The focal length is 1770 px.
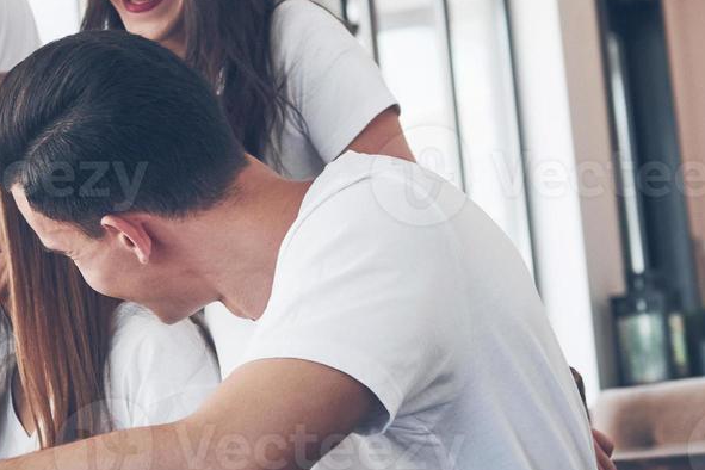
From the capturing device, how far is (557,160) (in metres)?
8.83

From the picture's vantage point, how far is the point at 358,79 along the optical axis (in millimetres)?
2584

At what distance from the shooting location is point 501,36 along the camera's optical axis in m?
8.97

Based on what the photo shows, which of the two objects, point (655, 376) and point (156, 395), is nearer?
point (156, 395)

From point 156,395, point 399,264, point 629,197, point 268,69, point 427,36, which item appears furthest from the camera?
point 629,197

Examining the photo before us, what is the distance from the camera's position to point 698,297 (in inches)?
431

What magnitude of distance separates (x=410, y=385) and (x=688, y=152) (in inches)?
406

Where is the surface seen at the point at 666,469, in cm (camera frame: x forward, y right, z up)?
(335, 58, -43)

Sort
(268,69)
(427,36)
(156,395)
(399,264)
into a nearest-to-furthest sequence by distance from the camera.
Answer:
1. (399,264)
2. (156,395)
3. (268,69)
4. (427,36)

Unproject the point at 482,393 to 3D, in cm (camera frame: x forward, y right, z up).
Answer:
(150, 11, -13)

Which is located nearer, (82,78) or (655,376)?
(82,78)

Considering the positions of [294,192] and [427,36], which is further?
[427,36]

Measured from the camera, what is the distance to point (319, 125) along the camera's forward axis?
2.60m

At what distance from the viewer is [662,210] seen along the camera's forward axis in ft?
35.7

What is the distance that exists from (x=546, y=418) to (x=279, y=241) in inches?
11.9

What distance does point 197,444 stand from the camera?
53.4 inches

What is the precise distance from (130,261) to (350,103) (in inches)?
37.9

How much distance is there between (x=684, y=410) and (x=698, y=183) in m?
7.28

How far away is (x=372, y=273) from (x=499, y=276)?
137 mm

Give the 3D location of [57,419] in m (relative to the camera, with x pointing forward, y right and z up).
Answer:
(1.84, -0.31, -0.19)

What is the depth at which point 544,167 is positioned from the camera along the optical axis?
8.84m

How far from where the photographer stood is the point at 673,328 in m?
9.23

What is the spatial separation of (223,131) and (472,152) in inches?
267
